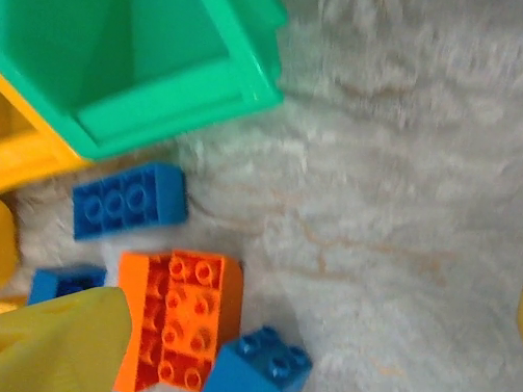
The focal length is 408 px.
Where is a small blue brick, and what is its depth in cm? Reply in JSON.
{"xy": [258, 363], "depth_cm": 16.8}
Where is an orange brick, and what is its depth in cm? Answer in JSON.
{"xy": [180, 316], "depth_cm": 19.5}
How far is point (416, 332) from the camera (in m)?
0.171
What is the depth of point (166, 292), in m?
0.204
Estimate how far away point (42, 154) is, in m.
0.228
